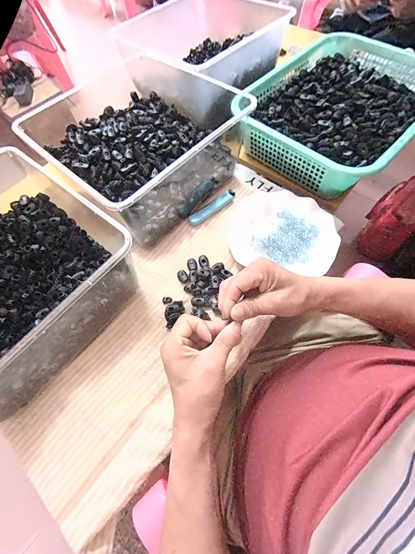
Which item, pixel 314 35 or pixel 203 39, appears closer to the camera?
pixel 203 39

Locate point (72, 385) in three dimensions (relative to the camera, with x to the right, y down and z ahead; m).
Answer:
(-0.198, 0.159, 0.359)

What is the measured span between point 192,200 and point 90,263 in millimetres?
207

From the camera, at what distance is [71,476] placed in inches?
12.21

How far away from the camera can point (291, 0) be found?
4.528 feet

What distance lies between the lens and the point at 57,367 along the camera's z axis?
1.112ft

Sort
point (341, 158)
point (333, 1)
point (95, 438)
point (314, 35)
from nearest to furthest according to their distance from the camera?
point (95, 438) < point (341, 158) < point (314, 35) < point (333, 1)

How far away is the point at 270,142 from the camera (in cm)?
46.4

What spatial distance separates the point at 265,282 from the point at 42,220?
373 millimetres

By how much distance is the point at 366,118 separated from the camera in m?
0.473

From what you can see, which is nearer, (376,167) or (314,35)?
(376,167)

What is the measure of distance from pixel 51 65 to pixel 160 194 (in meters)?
1.804

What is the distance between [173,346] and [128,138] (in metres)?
0.398

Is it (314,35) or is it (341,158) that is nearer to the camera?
(341,158)

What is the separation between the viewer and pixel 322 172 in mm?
431

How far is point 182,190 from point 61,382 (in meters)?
0.363

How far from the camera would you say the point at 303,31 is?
796mm

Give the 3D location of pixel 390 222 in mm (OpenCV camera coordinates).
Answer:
(600, -181, 832)

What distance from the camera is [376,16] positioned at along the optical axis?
2.752ft

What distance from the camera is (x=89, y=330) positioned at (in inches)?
14.06

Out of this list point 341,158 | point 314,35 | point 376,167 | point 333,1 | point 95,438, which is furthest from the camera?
point 333,1

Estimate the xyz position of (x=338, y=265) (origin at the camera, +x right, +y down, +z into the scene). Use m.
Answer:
(0.549, -0.048, 1.056)

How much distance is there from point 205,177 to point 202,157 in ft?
0.130
